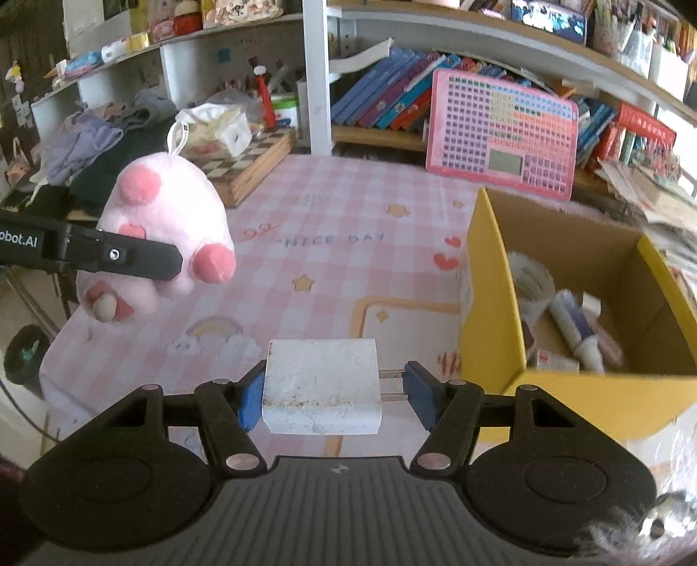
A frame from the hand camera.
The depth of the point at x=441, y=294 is 0.353m.
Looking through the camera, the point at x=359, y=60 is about 0.512m away.
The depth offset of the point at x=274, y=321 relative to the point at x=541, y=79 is -0.152m.
